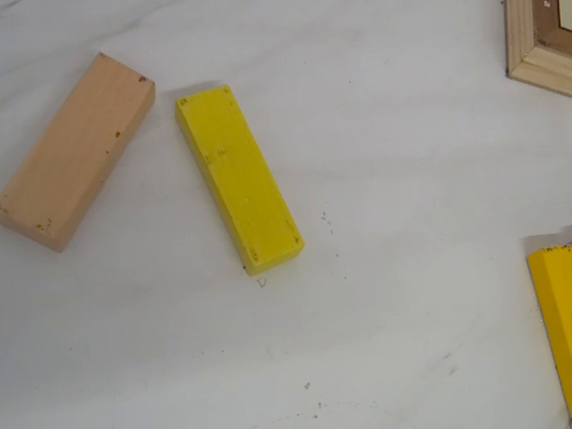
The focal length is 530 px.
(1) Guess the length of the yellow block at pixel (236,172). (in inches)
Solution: roughly 3.5 inches
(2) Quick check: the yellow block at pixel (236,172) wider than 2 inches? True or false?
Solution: false
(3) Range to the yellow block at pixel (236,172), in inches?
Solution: roughly 10.0 inches
